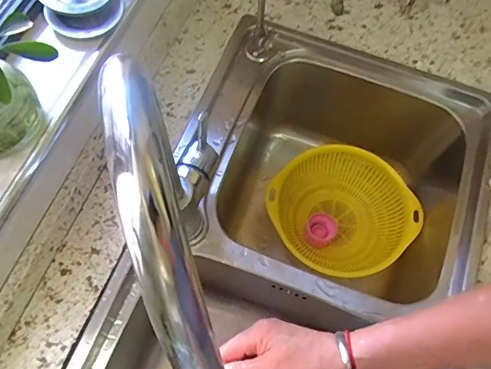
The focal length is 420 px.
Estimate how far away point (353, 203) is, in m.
0.637
